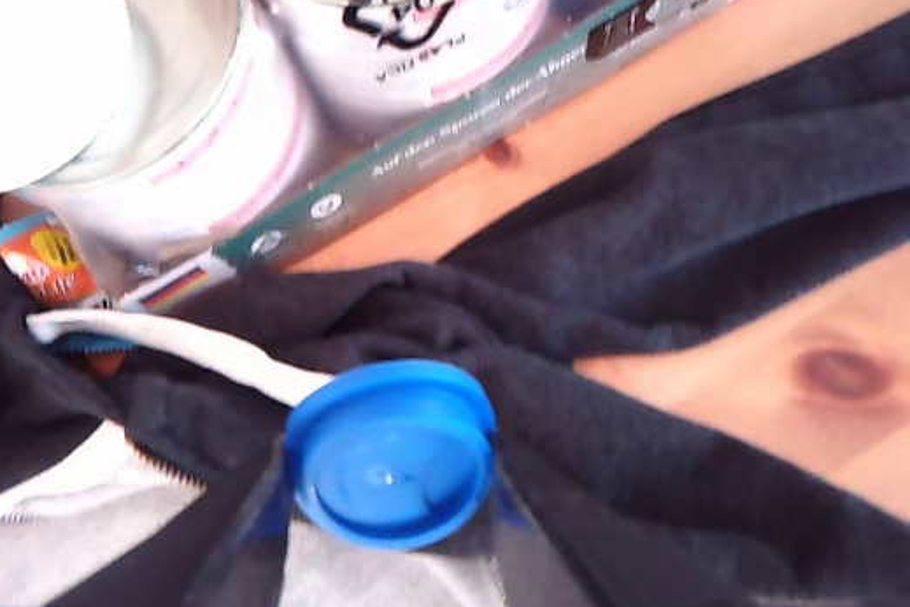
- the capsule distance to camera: 11.3 cm
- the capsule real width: 3.0 cm
